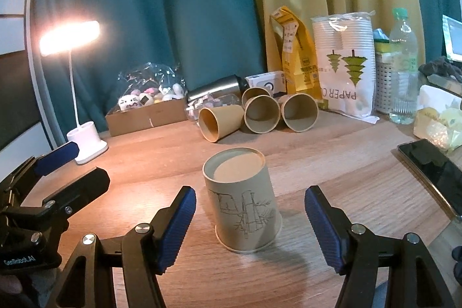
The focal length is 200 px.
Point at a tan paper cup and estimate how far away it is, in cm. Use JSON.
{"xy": [248, 220], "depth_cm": 15.6}
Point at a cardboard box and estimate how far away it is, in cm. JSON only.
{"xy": [166, 112], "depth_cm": 51.8}
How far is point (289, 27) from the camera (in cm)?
48.7
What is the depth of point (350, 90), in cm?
37.5
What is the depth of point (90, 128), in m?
0.398
